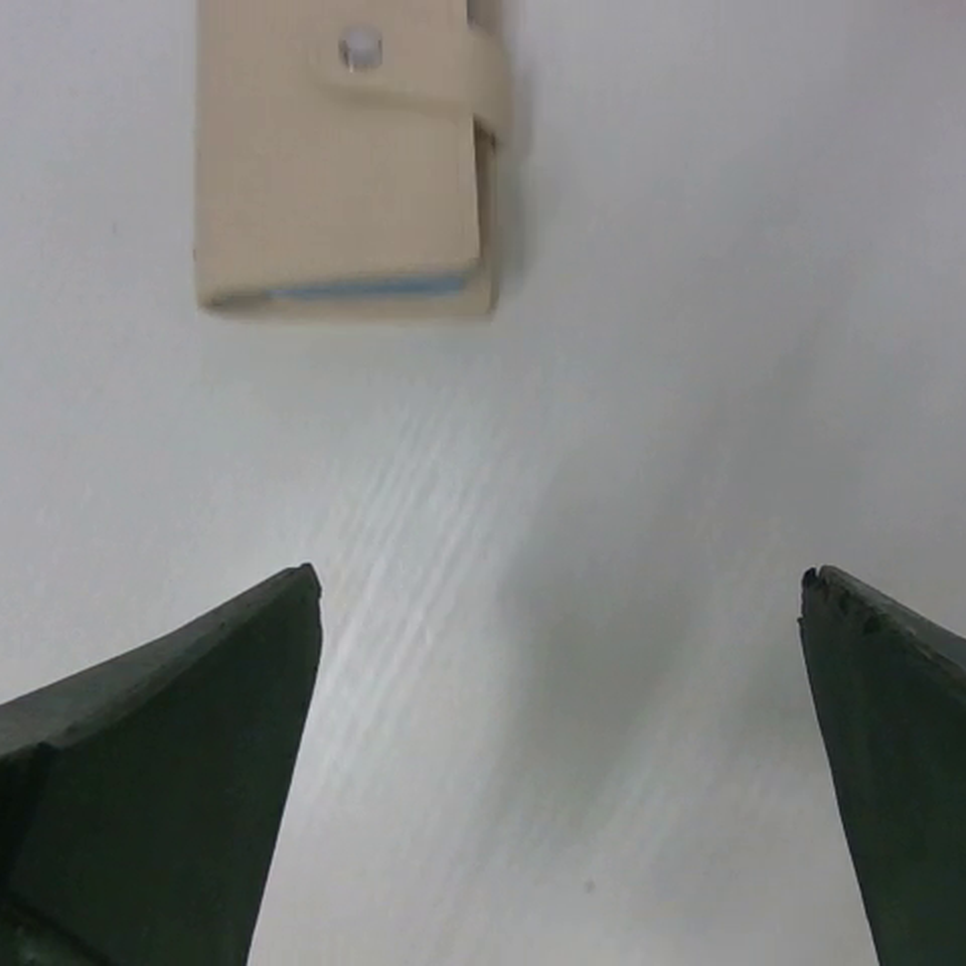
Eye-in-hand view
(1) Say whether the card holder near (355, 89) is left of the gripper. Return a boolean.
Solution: True
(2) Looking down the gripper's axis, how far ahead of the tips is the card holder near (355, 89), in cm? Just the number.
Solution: 11.2
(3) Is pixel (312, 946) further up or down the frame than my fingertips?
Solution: Down
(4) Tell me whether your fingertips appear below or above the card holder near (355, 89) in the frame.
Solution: Below
